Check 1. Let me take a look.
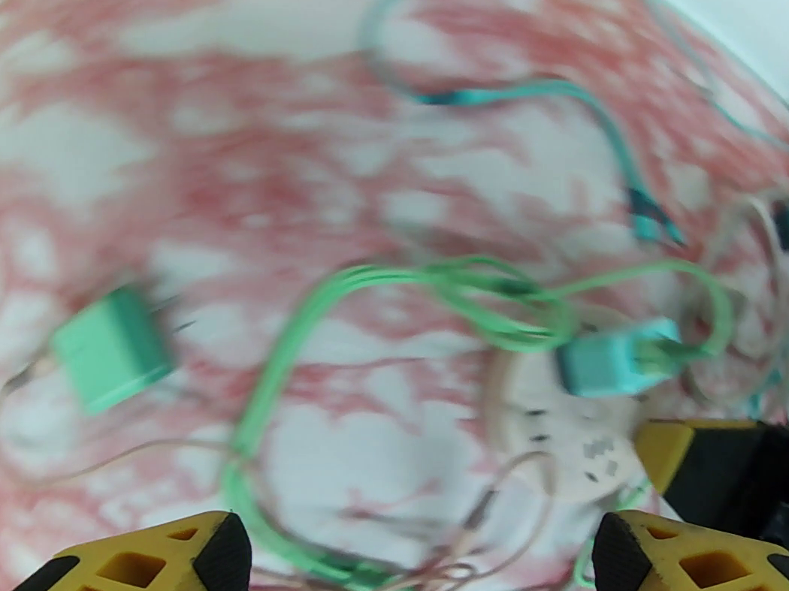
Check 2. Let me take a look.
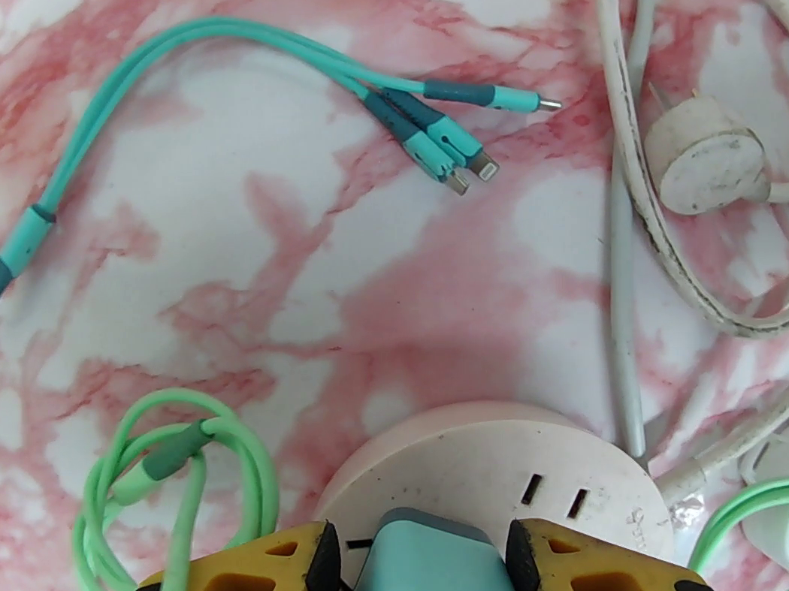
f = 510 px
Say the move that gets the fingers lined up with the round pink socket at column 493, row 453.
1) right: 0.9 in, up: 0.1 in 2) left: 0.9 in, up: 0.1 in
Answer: 1) right: 0.9 in, up: 0.1 in
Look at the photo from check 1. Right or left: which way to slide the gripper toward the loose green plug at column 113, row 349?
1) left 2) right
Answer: 1) left
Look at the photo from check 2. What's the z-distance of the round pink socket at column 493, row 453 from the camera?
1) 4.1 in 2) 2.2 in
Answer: 1) 4.1 in
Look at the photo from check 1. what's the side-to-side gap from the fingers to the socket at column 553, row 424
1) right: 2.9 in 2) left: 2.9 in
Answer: 1) right: 2.9 in
